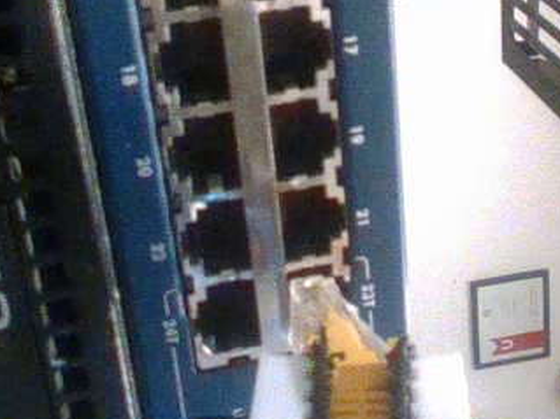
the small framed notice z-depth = 4.0 m
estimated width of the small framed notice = 0.3 m
